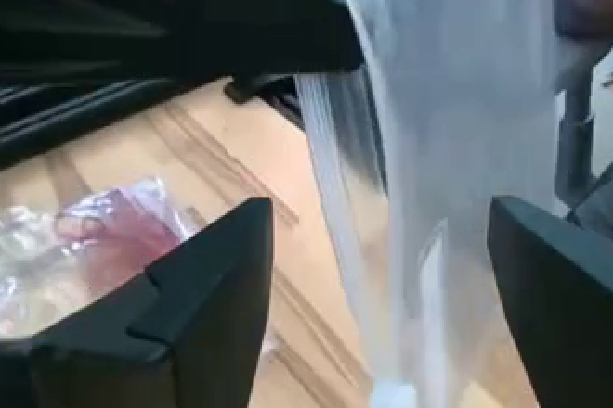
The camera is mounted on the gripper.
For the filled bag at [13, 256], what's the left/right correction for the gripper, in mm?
Left: 186 millimetres
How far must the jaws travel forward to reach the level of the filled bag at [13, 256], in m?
Roughly 0.186 metres
